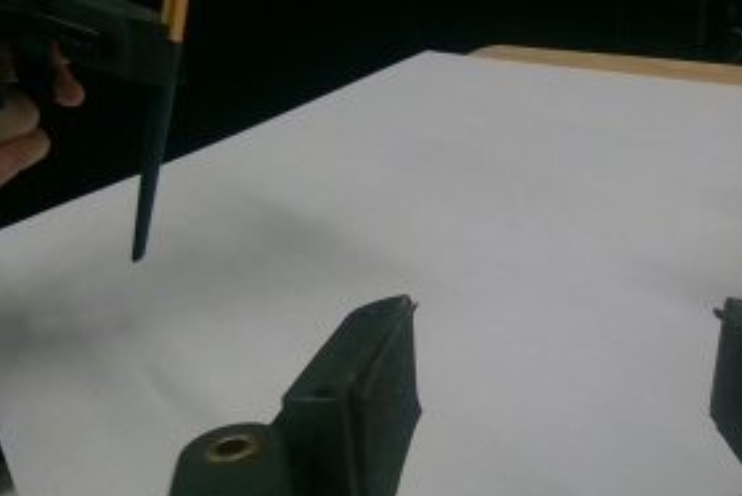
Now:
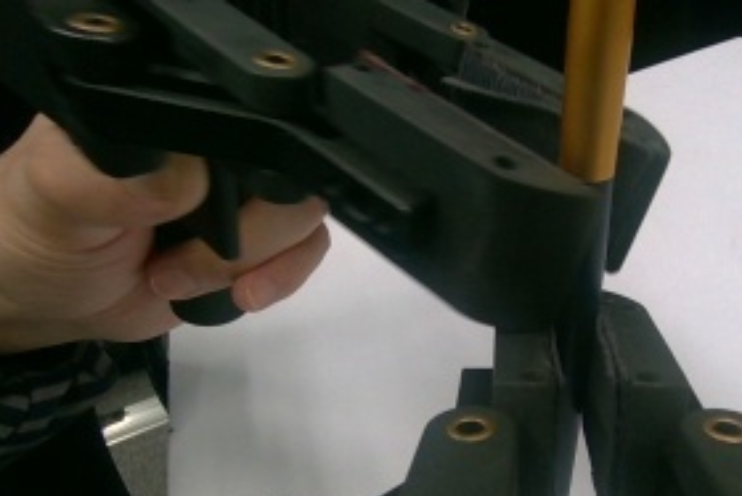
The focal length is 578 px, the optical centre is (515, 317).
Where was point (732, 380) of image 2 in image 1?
[405, 225]
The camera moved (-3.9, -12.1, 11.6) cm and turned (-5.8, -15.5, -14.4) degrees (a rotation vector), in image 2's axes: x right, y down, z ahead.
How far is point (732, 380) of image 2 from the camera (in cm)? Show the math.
In image 1: (405, 225)
Lens distortion: small
Without the rotation = (405, 225) rotated by (5.8, 15.5, 14.4) degrees = (595, 160)
Disparity in y = 160 - 380 = -220 px
Pixels from centre = 160 - 317 = -157 px
Depth = (focal length * move down - pixels from centre * move ahead) / disparity = (578 * (-12.1) - (-157) * 11.6) / (-220) = (-6993.8 - (-1821.2)) / (-220) = -5172.6 / (-220) = 23.5 cm
